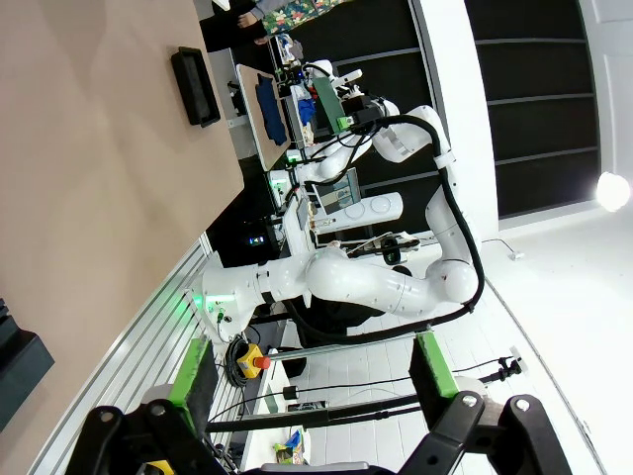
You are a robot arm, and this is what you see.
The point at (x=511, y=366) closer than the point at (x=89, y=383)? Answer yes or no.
no
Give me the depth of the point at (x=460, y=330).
About 3.33 m from the camera.
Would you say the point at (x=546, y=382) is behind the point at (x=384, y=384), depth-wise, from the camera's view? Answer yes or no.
no
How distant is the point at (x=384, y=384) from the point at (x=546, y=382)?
roughly 1.43 m
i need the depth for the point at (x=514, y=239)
4.59 m or so.
